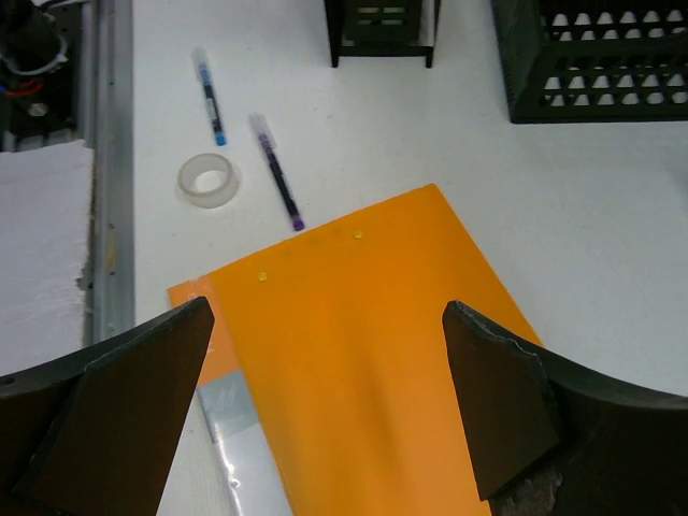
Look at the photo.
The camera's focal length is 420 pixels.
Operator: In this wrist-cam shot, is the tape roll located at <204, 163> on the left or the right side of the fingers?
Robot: left
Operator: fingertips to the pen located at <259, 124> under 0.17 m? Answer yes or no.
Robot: no
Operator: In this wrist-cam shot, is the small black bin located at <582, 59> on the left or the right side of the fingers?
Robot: right
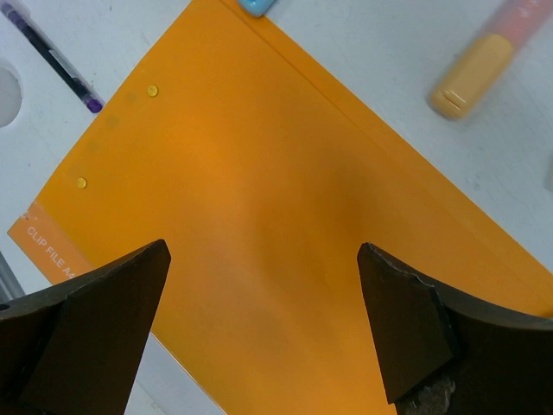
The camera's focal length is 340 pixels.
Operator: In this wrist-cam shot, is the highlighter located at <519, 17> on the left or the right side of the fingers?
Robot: right
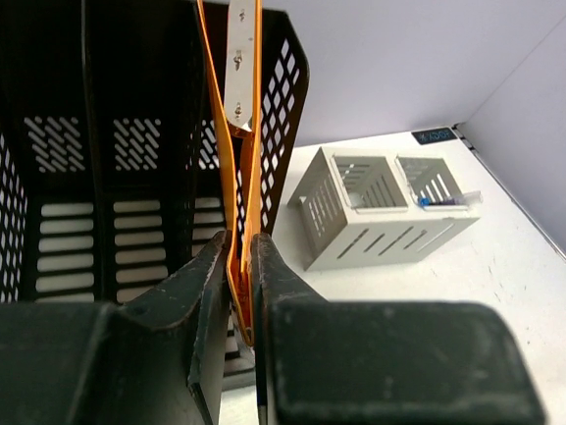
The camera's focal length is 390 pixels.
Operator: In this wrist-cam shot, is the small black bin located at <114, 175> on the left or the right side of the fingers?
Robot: left
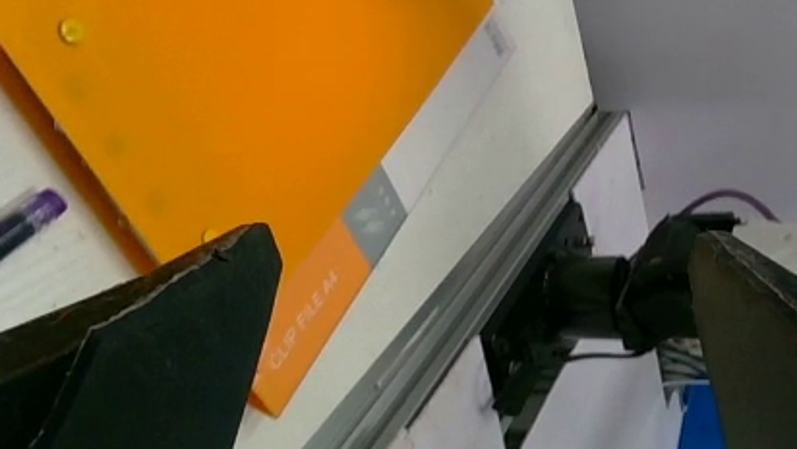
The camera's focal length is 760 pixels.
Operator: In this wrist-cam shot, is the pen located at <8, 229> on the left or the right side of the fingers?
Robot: left
